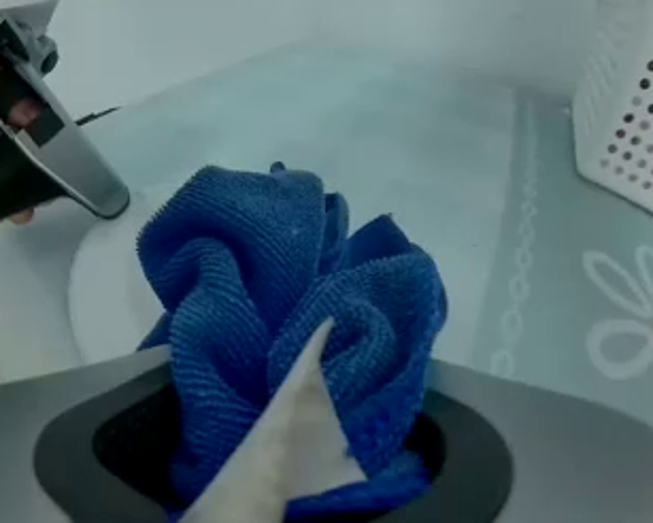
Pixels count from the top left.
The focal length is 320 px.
Is a bunched blue cloth in the frame?

Yes

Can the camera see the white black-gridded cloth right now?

No

